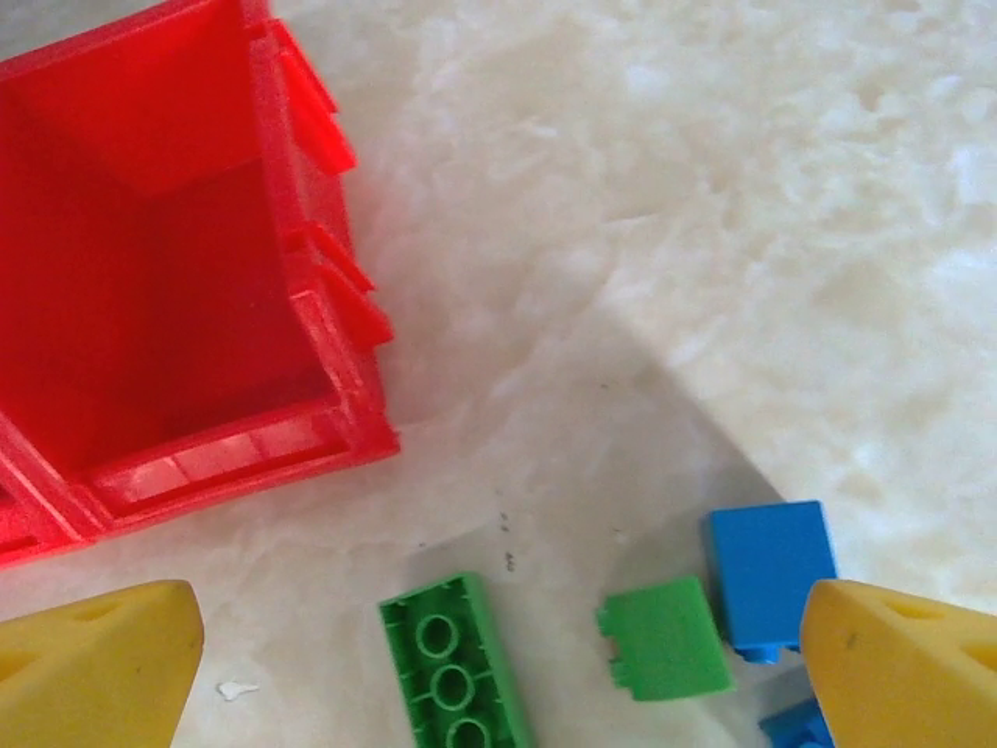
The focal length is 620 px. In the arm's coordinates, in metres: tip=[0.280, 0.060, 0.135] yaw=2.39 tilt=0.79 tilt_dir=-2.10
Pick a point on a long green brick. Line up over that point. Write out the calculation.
Long green brick: at (454, 670)
Where the gripper would land: (581, 594)
Gap right in the picture: about -0.040 m
Gap up in the picture: about -0.023 m
Picture right, in the arm's axes = (cos(yaw), sin(yaw)) = (cos(2.39), sin(2.39)) = (-0.731, 0.683)
Picture up, in the arm's axes = (-sin(yaw), cos(yaw)) = (-0.683, -0.731)
Move = gap right * picture right + gap up * picture up = -0.040 * (-0.731, 0.683) + (-0.023) * (-0.683, -0.731) = (0.045, -0.011) m
New position = tip + move = (0.280, 0.060) + (0.045, -0.011) = (0.325, 0.049) m
Length of the move = sqrt(0.045^2 + (-0.011)^2) = 0.046 m
Lined up to begin with (within 0.02 m)? 0.046 >= 0.02, so no
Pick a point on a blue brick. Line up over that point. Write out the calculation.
Blue brick: at (767, 574)
Where the gripper would land: (581, 594)
Gap right in the picture: about 0.056 m
Gap up in the picture: about 0.006 m
Picture right, in the arm's axes = (cos(yaw), sin(yaw)) = (cos(2.39), sin(2.39)) = (-0.731, 0.683)
Picture up, in the arm's axes = (-sin(yaw), cos(yaw)) = (-0.683, -0.731)
Move = gap right * picture right + gap up * picture up = 0.056 * (-0.731, 0.683) + 0.006 * (-0.683, -0.731) = (-0.045, 0.034) m
New position = tip + move = (0.280, 0.060) + (-0.045, 0.034) = (0.235, 0.094) m
Length of the move = sqrt((-0.045)^2 + 0.034^2) = 0.056 m
Lined up to begin with (within 0.02 m)? 0.056 >= 0.02, so no
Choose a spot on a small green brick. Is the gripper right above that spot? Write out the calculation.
Small green brick: at (667, 636)
Where the gripper would land: (581, 594)
Gap right in the picture: about 0.027 m
Gap up in the picture: about -0.010 m
Picture right, in the arm's axes = (cos(yaw), sin(yaw)) = (cos(2.39), sin(2.39)) = (-0.731, 0.683)
Picture up, in the arm's axes = (-sin(yaw), cos(yaw)) = (-0.683, -0.731)
Move = gap right * picture right + gap up * picture up = 0.027 * (-0.731, 0.683) + (-0.010) * (-0.683, -0.731) = (-0.013, 0.026) m
New position = tip + move = (0.280, 0.060) + (-0.013, 0.026) = (0.267, 0.086) m
Length of the move = sqrt((-0.013)^2 + 0.026^2) = 0.029 m
Lined up (within 0.02 m)? 0.029 >= 0.02, so no
